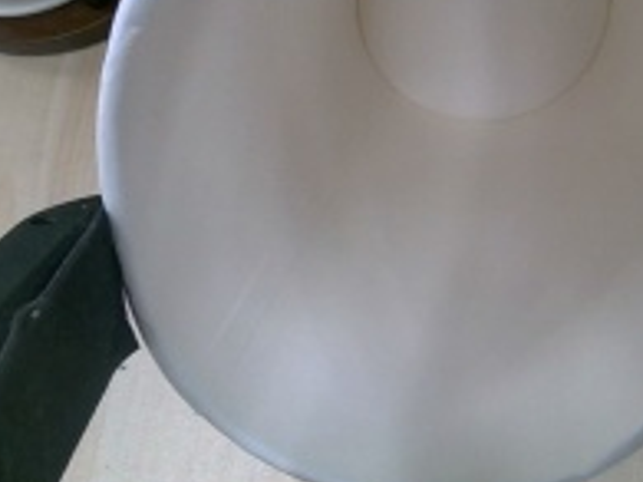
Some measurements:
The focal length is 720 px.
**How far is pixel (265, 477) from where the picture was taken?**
8.0 in

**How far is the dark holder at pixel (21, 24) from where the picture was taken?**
8.2 in

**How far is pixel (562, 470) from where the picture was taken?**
3.5 in

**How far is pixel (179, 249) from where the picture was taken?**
3.6 in

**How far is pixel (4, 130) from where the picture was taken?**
8.6 in

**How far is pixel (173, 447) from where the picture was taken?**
8.1 in

